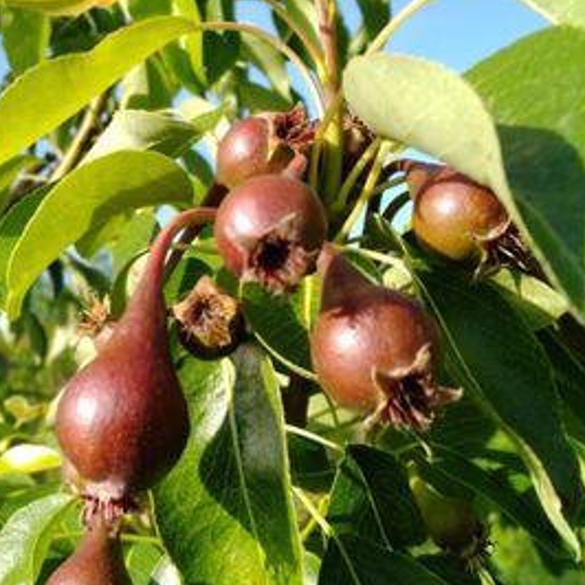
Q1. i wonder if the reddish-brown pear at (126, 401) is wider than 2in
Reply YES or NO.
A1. NO

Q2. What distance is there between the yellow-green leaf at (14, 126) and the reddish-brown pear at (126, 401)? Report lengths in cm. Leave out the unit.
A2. 5.4

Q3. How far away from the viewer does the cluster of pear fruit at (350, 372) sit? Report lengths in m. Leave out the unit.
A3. 0.252

